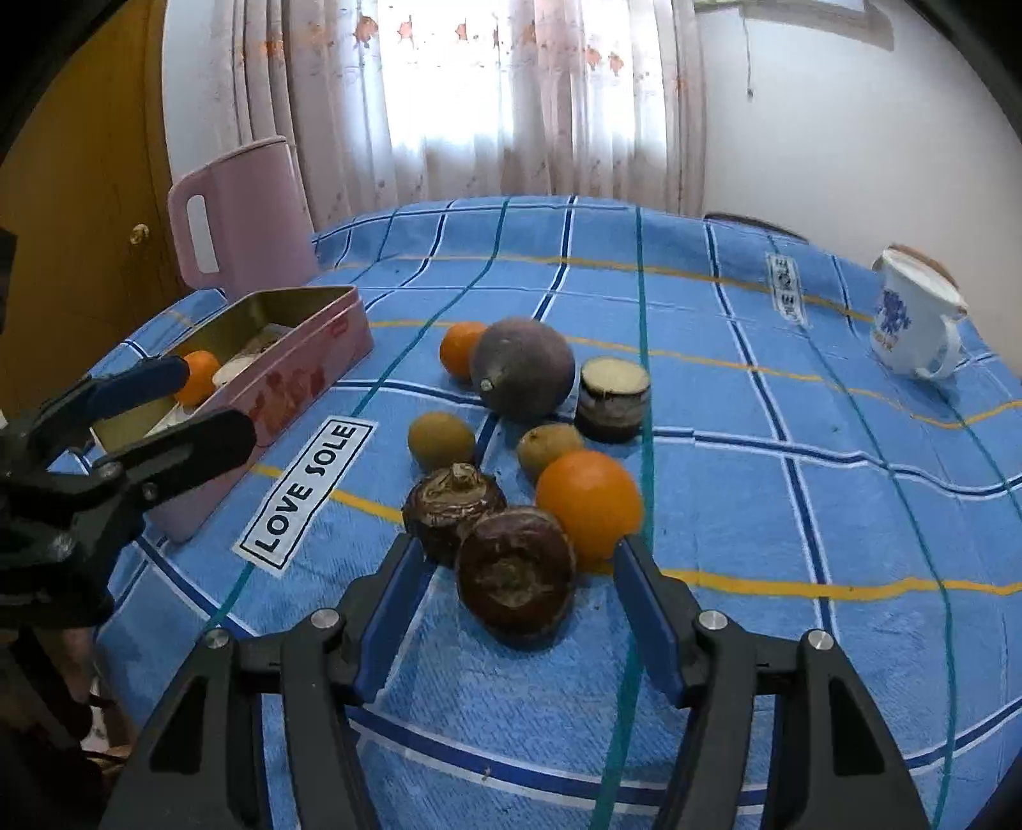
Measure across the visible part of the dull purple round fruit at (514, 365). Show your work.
True size ≈ 4.9 cm
Edges: (475, 346), (569, 393)
Size in pixels = √((569 - 475)² + (393 - 346)²) = 105 px
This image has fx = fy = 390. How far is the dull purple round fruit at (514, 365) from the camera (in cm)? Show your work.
Depth = focal length · true size / size in pixels = 390 · 4.9 / 105 = 18.2 cm
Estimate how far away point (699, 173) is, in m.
1.716
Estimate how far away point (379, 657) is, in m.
0.072
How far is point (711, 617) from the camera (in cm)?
7.1
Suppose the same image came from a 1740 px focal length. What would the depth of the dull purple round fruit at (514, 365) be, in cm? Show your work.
Depth = focal length · true size / size in pixels = 1740 · 4.9 / 105 = 81.2 cm
